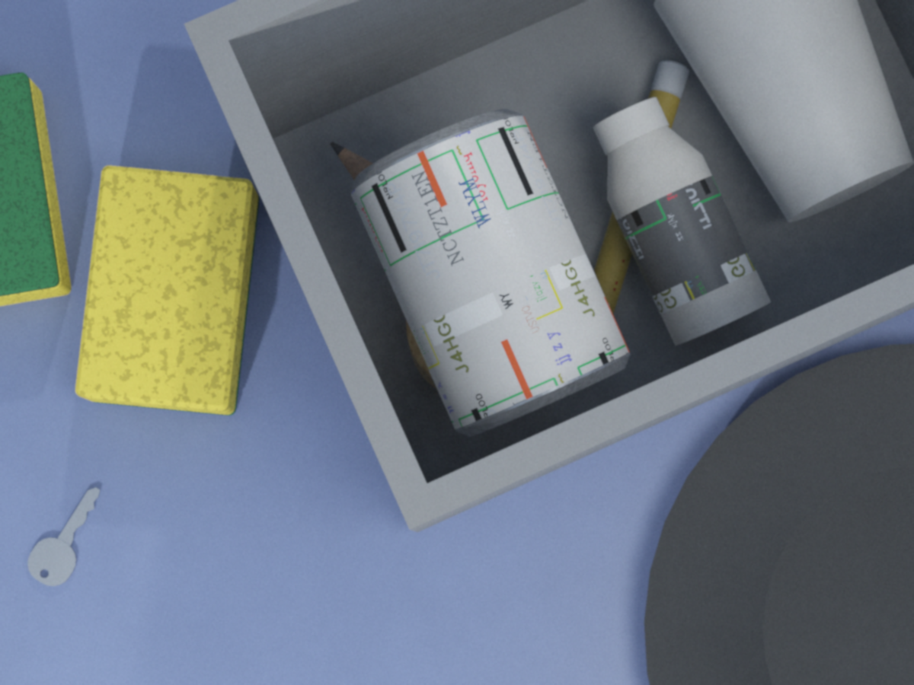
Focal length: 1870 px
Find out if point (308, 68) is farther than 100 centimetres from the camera No.
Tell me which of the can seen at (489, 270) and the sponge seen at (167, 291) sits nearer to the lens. The can.
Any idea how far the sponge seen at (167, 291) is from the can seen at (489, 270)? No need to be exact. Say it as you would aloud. Eighteen centimetres.
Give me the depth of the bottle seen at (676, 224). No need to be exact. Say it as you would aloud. Seventy-eight centimetres.
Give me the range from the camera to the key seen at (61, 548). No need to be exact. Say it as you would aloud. Eighty-two centimetres.
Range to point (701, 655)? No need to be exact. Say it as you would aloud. Eighty-one centimetres.
